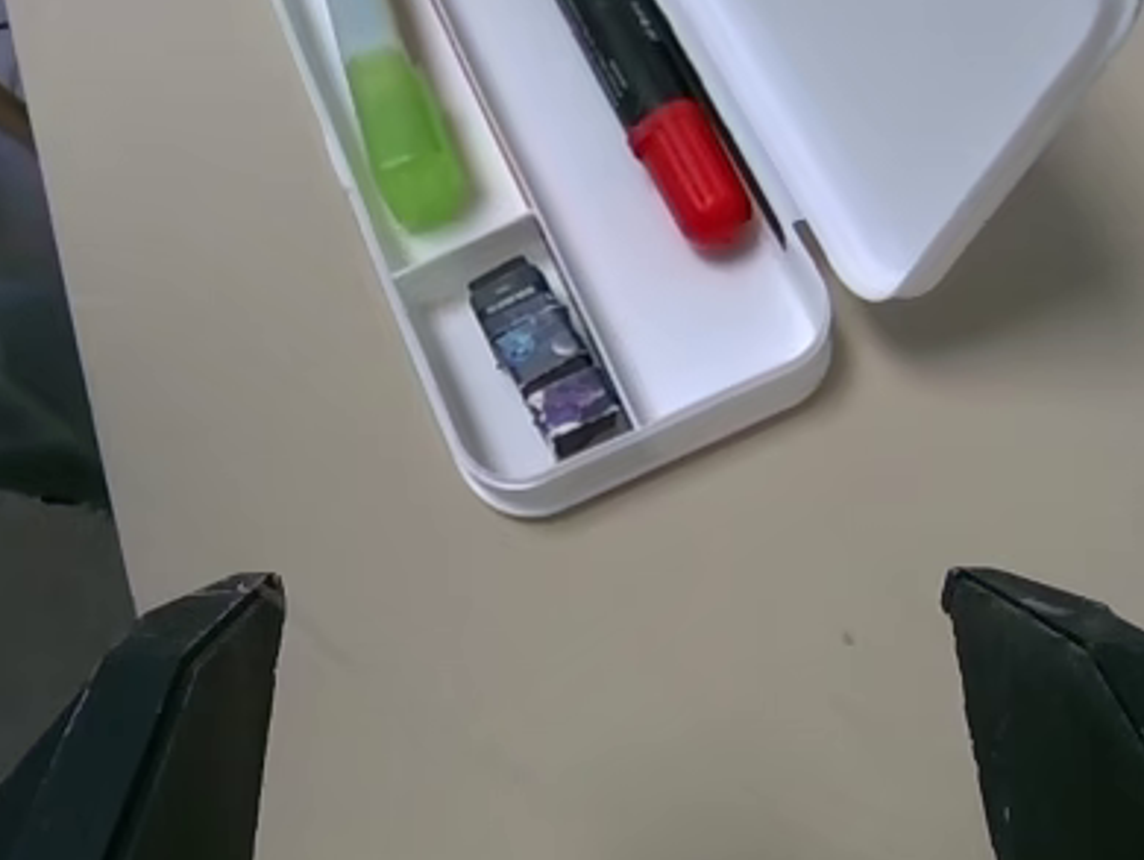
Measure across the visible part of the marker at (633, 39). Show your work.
True size ≈ 1.9 cm
Edges: (591, 61), (664, 24)
Size in pixels = √((664 - 591)² + (61 - 24)²) = 82 px
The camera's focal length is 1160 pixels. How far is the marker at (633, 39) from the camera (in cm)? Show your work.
Distance from the camera = focal length · true size / size in pixels = 1160 · 1.9 / 82 = 26.9 cm
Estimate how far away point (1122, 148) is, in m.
0.251
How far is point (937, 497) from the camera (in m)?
0.234
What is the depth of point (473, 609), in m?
0.247
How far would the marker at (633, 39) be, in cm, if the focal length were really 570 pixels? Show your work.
Distance from the camera = focal length · true size / size in pixels = 570 · 1.9 / 82 = 13.2 cm
